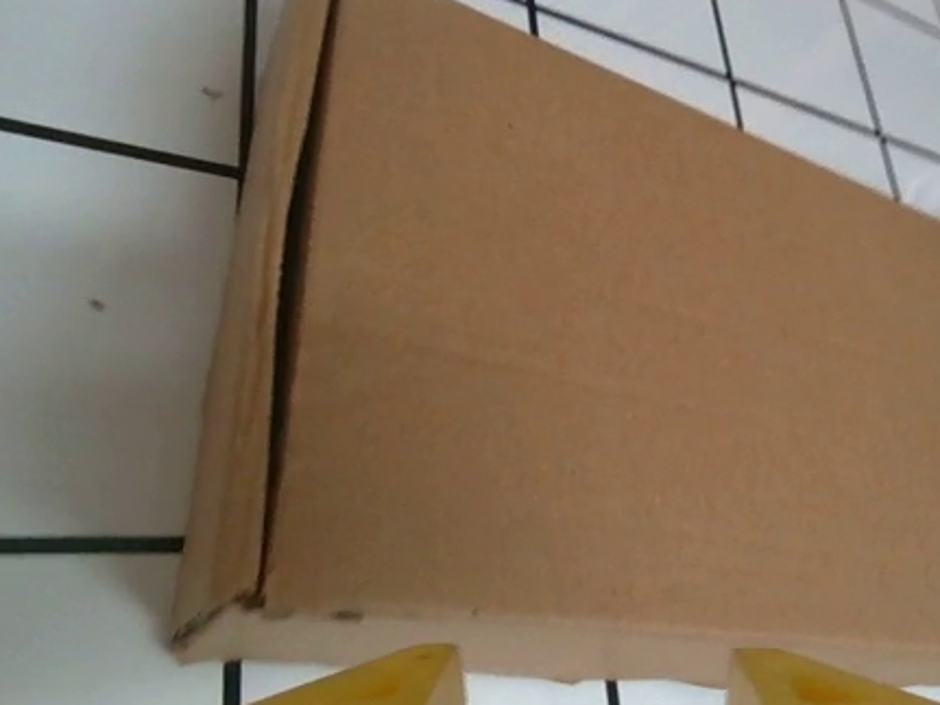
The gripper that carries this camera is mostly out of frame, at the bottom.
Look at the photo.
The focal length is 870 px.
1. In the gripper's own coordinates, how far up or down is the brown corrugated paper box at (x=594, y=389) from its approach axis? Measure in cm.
down 2 cm
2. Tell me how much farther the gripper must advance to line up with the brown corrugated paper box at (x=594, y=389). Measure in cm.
~11 cm
